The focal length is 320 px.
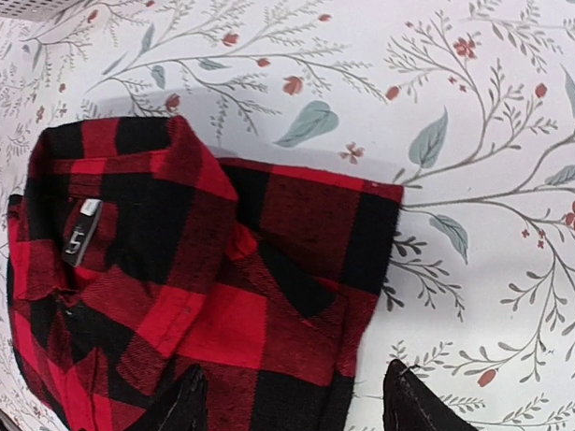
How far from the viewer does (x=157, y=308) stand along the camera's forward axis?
0.122 meters

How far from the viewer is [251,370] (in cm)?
12.9

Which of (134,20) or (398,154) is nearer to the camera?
(398,154)

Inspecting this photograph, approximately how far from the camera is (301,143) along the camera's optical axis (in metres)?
0.157

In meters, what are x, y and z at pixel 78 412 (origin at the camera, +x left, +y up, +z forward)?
(0.120, -0.113, 0.131)

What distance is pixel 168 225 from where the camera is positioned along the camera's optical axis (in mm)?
118

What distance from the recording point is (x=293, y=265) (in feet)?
0.433

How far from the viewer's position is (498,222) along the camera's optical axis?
12.9 centimetres

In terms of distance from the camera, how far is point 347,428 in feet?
0.469

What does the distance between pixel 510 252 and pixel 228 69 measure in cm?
18.1

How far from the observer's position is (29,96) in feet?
0.794

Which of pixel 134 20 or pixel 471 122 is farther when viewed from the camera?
pixel 134 20

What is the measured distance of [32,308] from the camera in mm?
146

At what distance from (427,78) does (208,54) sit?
0.424ft

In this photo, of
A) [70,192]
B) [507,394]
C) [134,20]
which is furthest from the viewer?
[134,20]

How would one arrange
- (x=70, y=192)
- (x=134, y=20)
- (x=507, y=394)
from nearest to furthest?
1. (x=507, y=394)
2. (x=70, y=192)
3. (x=134, y=20)

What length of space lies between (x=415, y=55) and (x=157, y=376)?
201 mm

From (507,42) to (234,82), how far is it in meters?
0.158

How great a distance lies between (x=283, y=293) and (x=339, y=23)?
0.475 ft

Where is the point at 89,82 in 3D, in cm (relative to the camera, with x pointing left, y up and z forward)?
(16.1, 10.8, 21.0)

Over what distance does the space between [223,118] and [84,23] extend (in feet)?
0.686

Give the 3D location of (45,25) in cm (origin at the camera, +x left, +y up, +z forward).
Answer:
(28.2, 22.0, 25.0)
